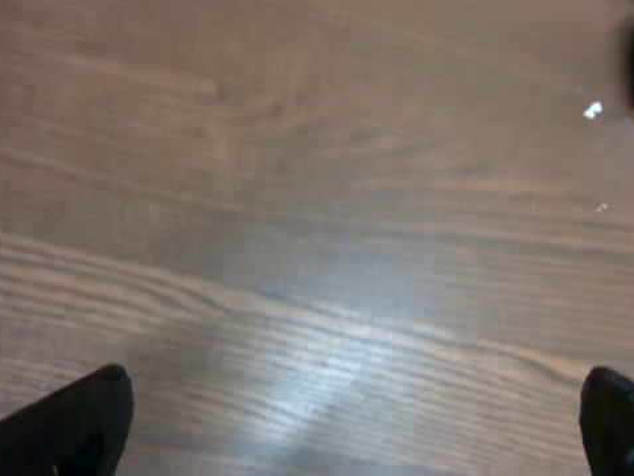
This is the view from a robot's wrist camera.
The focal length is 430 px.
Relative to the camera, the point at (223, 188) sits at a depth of 251 millimetres.
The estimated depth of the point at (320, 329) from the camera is 231 millimetres.
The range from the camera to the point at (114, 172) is 244 millimetres.
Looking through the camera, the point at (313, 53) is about 296 millimetres away.
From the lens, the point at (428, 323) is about 242 millimetres away.
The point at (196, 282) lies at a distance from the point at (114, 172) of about 77 millimetres.
